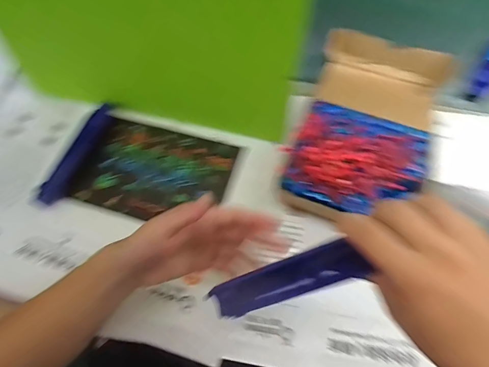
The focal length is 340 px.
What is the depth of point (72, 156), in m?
0.47
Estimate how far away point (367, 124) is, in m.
0.43
